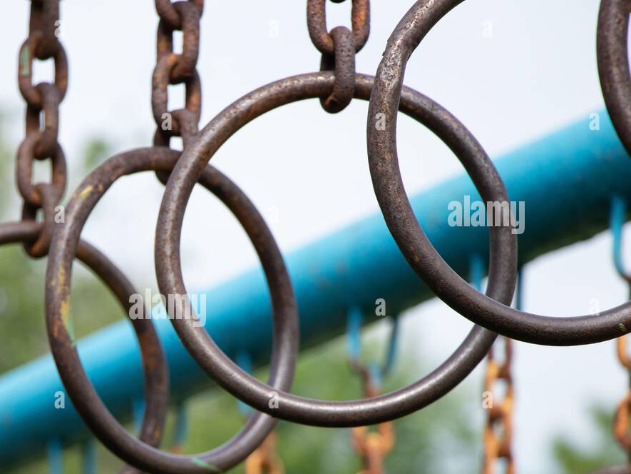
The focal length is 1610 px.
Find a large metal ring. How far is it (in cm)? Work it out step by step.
Pixel: (224, 362)
Edge pixels: (224, 111), (424, 404)
Apparent span = √((424 − 224)² + (404 − 111)²) = 355 px
Actual span ≈ 18.2 cm
Distance from the camera = focal length × actual span / apparent span = 1610 × 18.2 / 355 = 82.5 cm
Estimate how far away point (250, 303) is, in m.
1.282
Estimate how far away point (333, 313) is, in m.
1.260
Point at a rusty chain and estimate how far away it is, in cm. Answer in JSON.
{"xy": [500, 439], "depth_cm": 123.5}
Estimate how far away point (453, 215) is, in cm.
117.8
